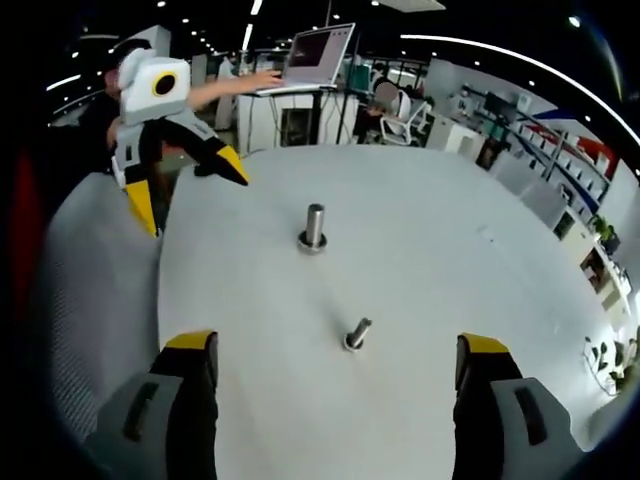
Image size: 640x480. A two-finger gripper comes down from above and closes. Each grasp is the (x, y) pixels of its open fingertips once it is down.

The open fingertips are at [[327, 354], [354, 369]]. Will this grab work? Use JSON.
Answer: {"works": false, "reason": "misses"}

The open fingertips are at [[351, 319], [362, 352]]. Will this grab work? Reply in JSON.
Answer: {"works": true}

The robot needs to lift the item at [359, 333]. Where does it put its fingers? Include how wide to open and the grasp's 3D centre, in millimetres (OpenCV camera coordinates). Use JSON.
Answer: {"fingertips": [[344, 328], [369, 342]], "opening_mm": 26, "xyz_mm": [24, 81, 175]}

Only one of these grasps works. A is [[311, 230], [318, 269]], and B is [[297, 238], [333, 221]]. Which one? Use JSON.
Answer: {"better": "B", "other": "finger_hits_object"}

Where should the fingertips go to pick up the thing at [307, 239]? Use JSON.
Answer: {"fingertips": [[289, 225], [339, 228]]}

